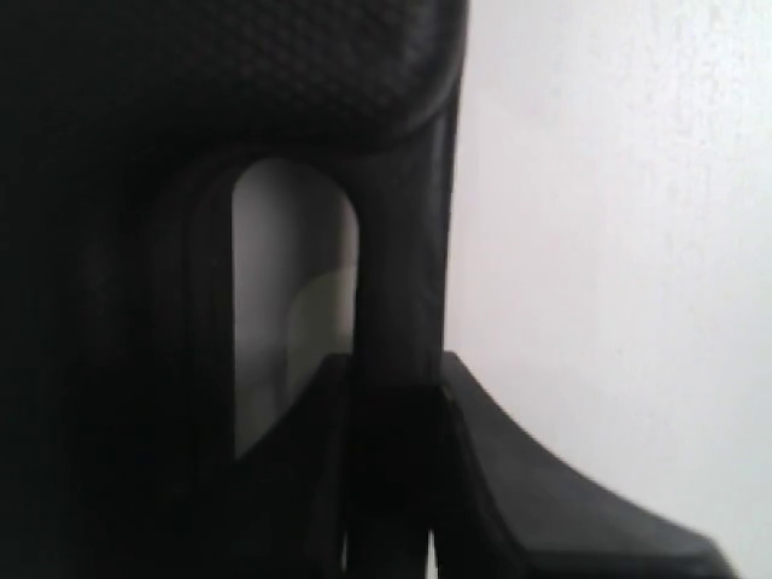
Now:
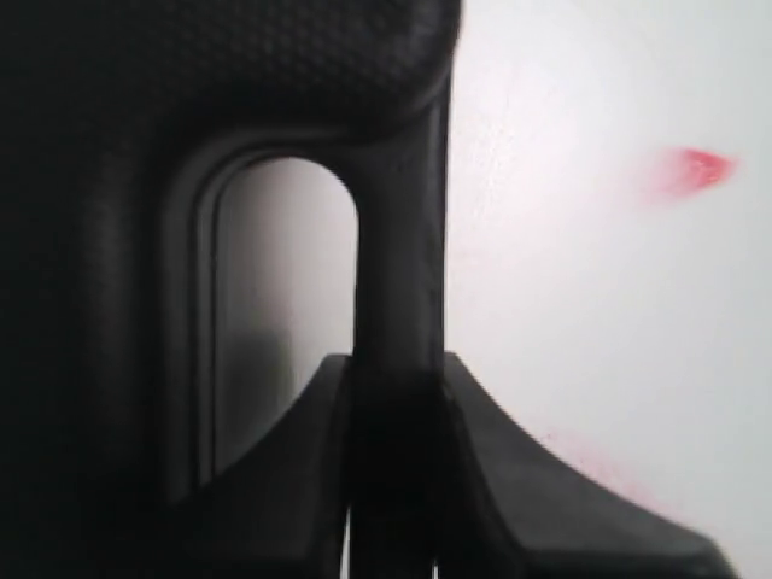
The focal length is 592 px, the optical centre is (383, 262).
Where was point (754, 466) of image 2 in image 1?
out of view
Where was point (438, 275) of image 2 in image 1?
moved
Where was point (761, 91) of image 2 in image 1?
out of view
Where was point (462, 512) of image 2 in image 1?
on the gripper
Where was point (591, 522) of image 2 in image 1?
on the gripper
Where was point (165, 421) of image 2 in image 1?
moved
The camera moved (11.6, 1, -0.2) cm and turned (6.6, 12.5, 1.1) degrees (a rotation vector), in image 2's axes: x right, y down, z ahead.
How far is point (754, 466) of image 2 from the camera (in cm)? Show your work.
Match in image 1: out of view, so can't triangulate
Depth ≈ 18.6 cm
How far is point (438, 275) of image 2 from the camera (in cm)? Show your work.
Match in image 1: it moved, so can't triangulate
Depth ≈ 8.8 cm
